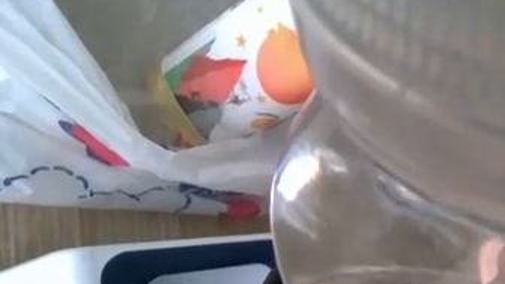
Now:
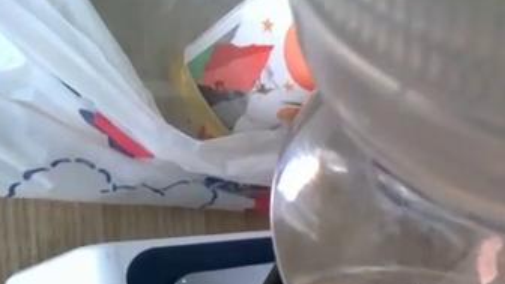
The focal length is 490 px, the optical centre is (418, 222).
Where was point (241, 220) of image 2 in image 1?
[215, 224]
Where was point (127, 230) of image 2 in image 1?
[102, 234]
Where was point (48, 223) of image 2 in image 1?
[27, 226]
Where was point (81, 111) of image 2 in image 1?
[60, 123]
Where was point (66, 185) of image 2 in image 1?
[45, 191]
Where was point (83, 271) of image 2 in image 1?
[60, 272]
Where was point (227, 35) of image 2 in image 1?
[203, 48]
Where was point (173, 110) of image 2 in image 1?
[149, 118]
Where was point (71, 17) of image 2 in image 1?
[51, 37]
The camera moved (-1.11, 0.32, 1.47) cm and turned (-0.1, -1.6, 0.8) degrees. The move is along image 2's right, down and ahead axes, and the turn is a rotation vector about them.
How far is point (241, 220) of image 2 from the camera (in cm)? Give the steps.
Same point in image 1: (215, 224)
Lens distortion: small
With the camera's turn undone = (215, 224) rotated by (0.1, 1.6, -0.8) degrees = (231, 226)
Disparity in x = 231 - 241 = -10 px
Pixels from centre = 231 - 418 = -187 px
Depth = (focal length · move right - pixels from centre · move ahead) / disparity = (490 · (-1.11) - (-187) · 1.47) / (-10) = (-543.9 - (-274.89)) / (-10) = -269.01 / (-10) = 26.9 cm
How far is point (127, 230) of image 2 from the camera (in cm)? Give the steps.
Same point in image 1: (102, 234)
Lens distortion: small
With the camera's turn undone = (102, 234) rotated by (0.1, 1.6, -0.8) degrees = (121, 237)
Disparity in y = 237 - 230 = 7 px, too small to triangulate
Depth by eye ≈ 21.2 cm
